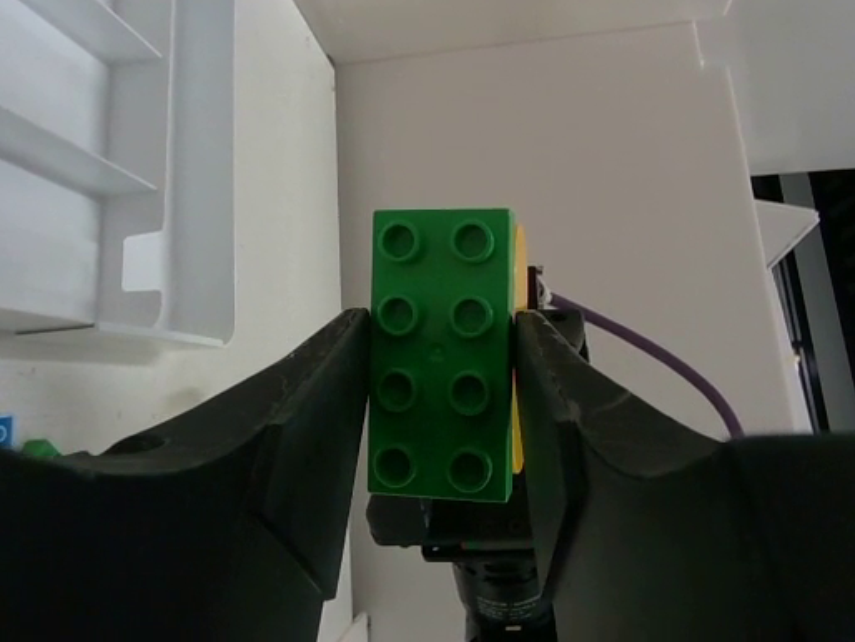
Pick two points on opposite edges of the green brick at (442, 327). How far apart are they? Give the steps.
Physical span ≈ 6.1 cm
Edge pixels: (440, 497), (444, 209)
Apparent span = √((444 - 440)² + (497 - 209)²) = 288 px
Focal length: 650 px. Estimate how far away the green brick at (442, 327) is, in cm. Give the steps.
Distance from the camera = focal length · physical span / apparent span = 650 · 6.1 / 288 = 13.8 cm
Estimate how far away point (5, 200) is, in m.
0.28
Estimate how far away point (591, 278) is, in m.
0.83
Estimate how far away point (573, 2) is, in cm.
82.8
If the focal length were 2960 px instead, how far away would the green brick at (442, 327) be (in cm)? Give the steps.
Distance from the camera = focal length · physical span / apparent span = 2960 · 6.1 / 288 = 62.7 cm
